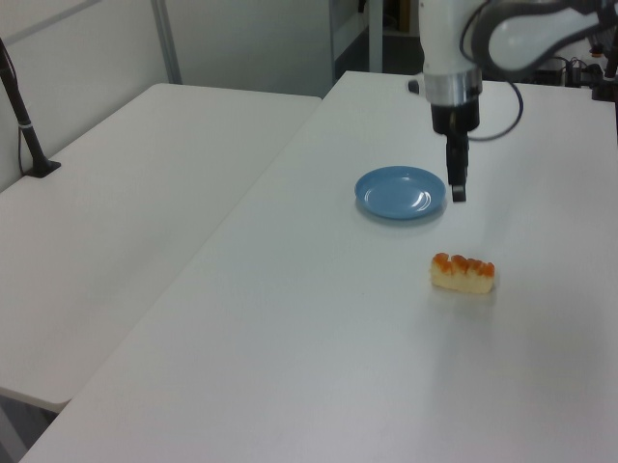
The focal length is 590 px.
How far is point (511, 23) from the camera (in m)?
0.75
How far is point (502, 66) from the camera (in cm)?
77.8
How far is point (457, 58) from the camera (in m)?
0.87
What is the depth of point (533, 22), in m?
0.75
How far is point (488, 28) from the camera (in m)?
0.77
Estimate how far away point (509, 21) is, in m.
0.75
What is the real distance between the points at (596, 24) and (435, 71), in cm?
22.7
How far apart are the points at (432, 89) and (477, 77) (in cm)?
6.9
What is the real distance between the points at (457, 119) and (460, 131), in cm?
2.2
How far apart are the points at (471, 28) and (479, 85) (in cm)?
9.1
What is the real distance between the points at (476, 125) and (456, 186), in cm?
10.2
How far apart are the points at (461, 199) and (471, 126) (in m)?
0.12
